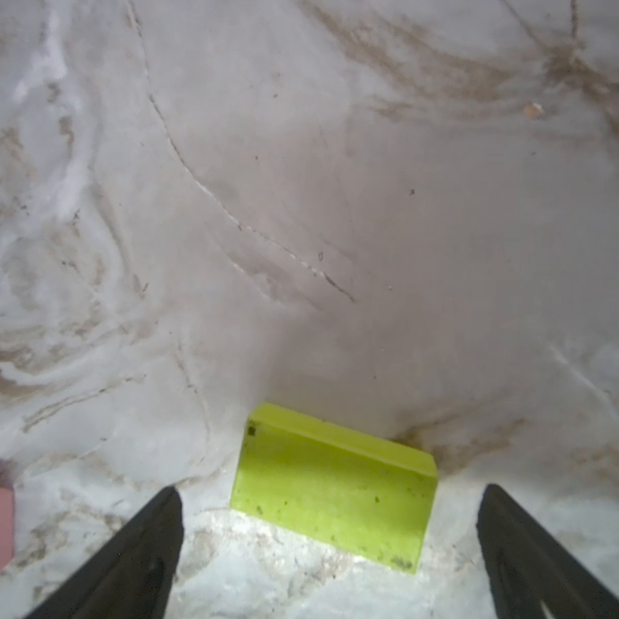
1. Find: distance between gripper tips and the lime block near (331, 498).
1.3 centimetres.
